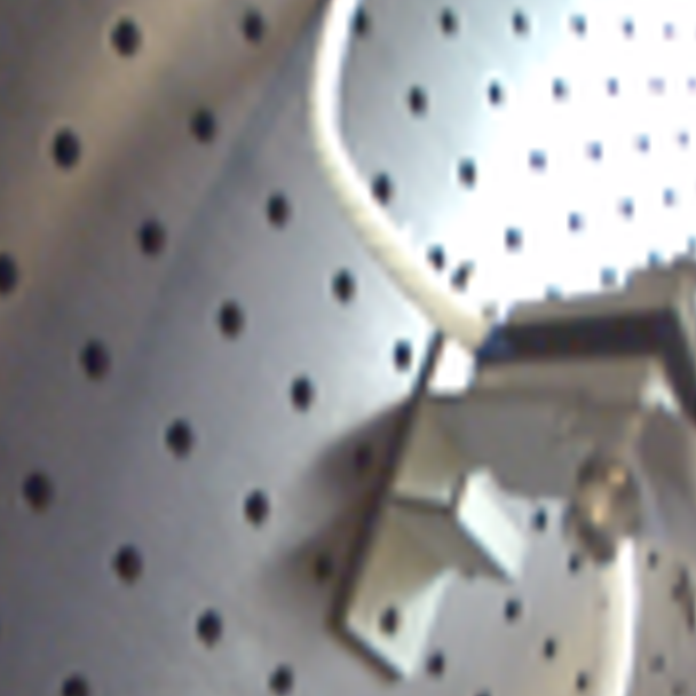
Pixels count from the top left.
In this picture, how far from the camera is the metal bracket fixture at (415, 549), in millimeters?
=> 226
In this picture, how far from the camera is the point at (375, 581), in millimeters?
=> 217
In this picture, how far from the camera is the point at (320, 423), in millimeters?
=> 211
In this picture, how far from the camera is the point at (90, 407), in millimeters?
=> 172
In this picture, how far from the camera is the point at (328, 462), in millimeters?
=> 213
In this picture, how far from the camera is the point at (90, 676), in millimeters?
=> 171
